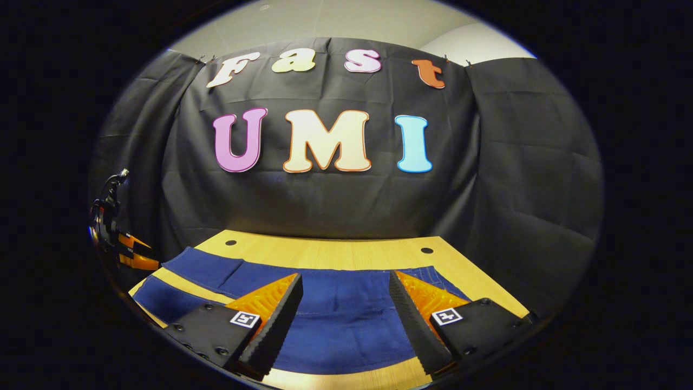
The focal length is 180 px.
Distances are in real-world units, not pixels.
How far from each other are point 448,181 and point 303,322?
2.523 ft

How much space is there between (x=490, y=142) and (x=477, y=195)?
31.0 cm

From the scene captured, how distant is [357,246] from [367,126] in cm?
50.7

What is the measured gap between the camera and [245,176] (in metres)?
0.561

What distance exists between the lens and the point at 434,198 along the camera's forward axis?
2.213 ft

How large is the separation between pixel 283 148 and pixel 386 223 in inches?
19.95

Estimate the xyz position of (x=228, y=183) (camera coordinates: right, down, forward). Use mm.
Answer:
(-457, -67, 554)

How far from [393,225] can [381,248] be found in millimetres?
125

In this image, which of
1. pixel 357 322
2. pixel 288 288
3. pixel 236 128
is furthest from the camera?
pixel 236 128

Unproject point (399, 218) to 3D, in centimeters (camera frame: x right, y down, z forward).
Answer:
(20.9, 8.5, 66.9)

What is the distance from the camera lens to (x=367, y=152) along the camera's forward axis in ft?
2.008

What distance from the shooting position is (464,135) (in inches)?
25.31

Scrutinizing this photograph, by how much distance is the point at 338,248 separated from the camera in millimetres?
586

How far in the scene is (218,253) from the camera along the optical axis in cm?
43.8

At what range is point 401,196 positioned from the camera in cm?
65.1

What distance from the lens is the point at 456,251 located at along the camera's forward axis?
0.565 m

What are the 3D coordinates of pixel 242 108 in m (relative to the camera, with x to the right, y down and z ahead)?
(-0.421, -0.413, 0.514)

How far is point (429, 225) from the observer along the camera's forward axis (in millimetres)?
701

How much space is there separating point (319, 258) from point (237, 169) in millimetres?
465

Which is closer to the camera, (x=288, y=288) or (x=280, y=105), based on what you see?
(x=288, y=288)

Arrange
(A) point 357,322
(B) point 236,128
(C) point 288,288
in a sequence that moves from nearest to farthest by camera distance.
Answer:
(C) point 288,288
(A) point 357,322
(B) point 236,128

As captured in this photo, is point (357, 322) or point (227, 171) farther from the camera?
point (227, 171)
